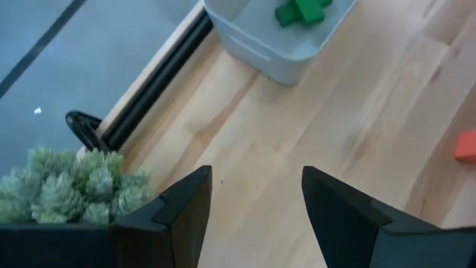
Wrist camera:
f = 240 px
The spiky green plant ball at x=67, y=186 is the target. How far do I shift sideways and vertically to align?
Answer:
135 millimetres to the left / 38 millimetres down.
How far must the end effector move forward until its tips are level with the spiky green plant ball at x=67, y=186?
Answer:
53 millimetres.
